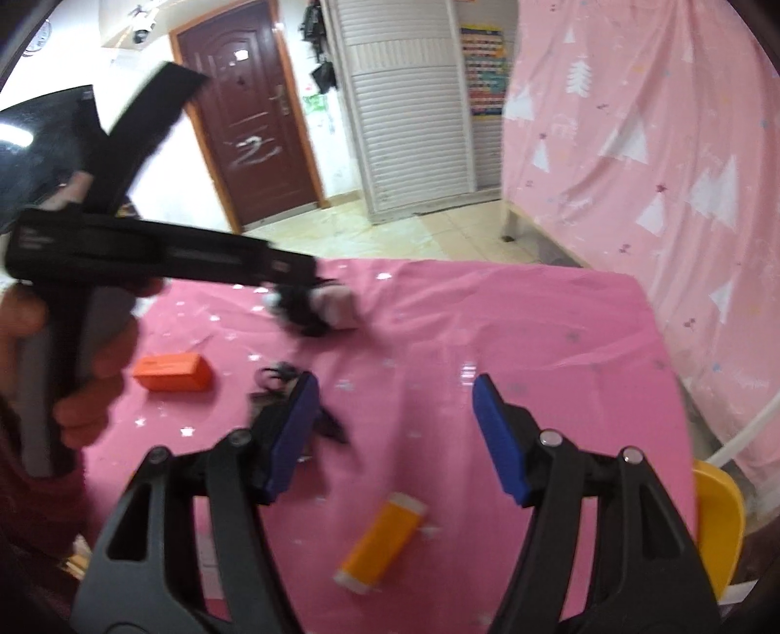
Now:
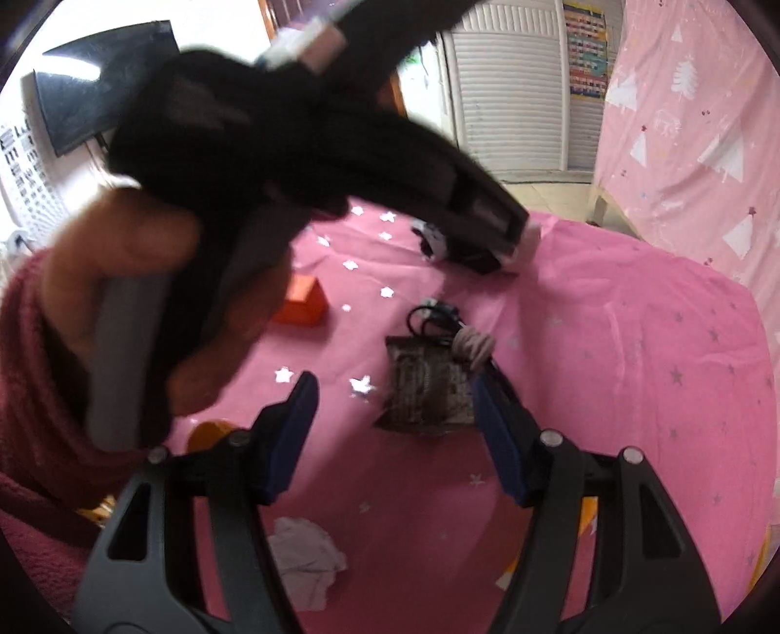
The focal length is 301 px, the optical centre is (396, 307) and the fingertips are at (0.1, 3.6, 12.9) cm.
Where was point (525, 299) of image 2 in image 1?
[361, 347]
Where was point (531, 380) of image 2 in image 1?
[361, 416]
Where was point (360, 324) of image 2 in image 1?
[238, 386]
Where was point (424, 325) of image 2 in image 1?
[269, 382]
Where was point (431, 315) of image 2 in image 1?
[272, 374]
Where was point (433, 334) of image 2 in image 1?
[277, 388]
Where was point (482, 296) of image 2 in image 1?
[325, 351]
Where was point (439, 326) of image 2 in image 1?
[282, 381]
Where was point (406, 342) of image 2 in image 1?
[261, 396]
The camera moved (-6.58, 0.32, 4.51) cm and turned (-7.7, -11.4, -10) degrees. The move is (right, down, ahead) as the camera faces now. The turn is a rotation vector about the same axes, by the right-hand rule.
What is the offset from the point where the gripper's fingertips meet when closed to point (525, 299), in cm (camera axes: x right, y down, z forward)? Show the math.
Match in image 1: (361, 347)
Lens distortion: too large to triangulate
Estimated depth ≈ 17.8 cm
Right of the camera ≈ 8.2 cm
Down from the camera ≈ -0.5 cm
Offset = (right, down, depth) − fingertips = (8.2, -0.5, 17.8) − (0.1, 3.6, 12.9) = (8.1, -4.1, 4.9) cm
If I closed now, would that point be between the fingertips? no
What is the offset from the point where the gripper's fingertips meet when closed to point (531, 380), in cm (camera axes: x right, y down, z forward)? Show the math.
Match in image 1: (361, 416)
Lens distortion: too large to triangulate
Estimated depth ≈ 14.2 cm
Right of the camera ≈ 7.0 cm
Down from the camera ≈ 3.8 cm
Offset = (right, down, depth) − fingertips = (7.0, 3.8, 14.2) − (0.1, 3.6, 12.9) = (6.9, 0.2, 1.3) cm
If I closed now, would that point be between the fingertips? no
